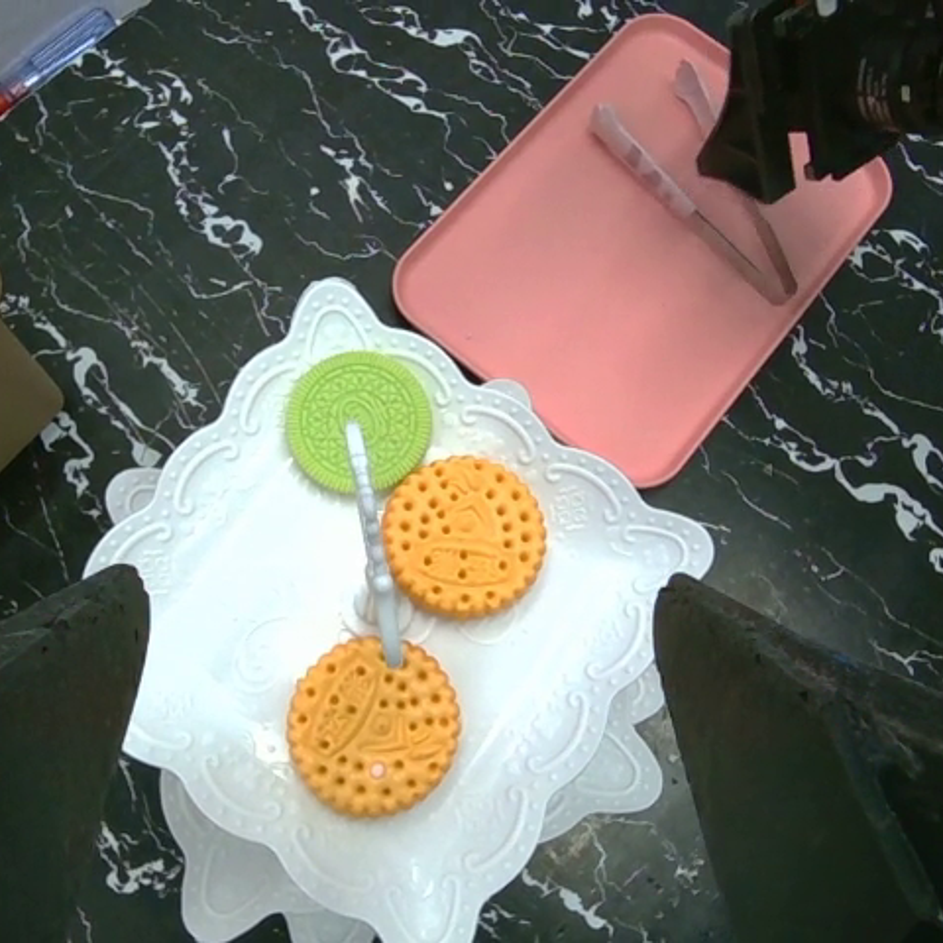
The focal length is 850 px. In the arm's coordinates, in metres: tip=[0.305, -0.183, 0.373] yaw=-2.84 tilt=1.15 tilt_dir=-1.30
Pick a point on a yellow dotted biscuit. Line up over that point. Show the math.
Yellow dotted biscuit: pixel (372, 712)
Where the gripper would land: (385, 631)
Gap right in the image ≈ -0.003 m
Gap up in the image ≈ -0.022 m
Image right, in the arm's axes = (cos(yaw), sin(yaw)) = (cos(-2.84), sin(-2.84)) = (-0.955, -0.297)
Image up, in the arm's axes = (-sin(yaw), cos(yaw)) = (0.297, -0.955)
Move = gap right * image right + gap up * image up = -0.003 * (-0.955, -0.297) + (-0.022) * (0.297, -0.955) = (-0.004, 0.022) m
Goal = tip + move = (0.305, -0.183) + (-0.004, 0.022) = (0.301, -0.161) m
Distance to move = sqrt((-0.004)^2 + 0.022^2) = 0.022 m
Lined up already (within 0.02 m)? 0.022 >= 0.02, so no
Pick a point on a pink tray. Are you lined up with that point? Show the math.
Pink tray: pixel (568, 289)
Where the gripper would land: (385, 631)
Gap right in the image ≈ 0.124 m
Gap up in the image ≈ 0.245 m
Image right, in the arm's axes = (cos(yaw), sin(yaw)) = (cos(-2.84), sin(-2.84)) = (-0.955, -0.297)
Image up, in the arm's axes = (-sin(yaw), cos(yaw)) = (0.297, -0.955)
Move = gap right * image right + gap up * image up = 0.124 * (-0.955, -0.297) + 0.245 * (0.297, -0.955) = (-0.046, -0.271) m
Goal = tip + move = (0.305, -0.183) + (-0.046, -0.271) = (0.259, -0.454) m
Distance to move = sqrt((-0.046)^2 + (-0.271)^2) = 0.275 m
Lined up (within 0.02 m)? 0.275 >= 0.02, so no
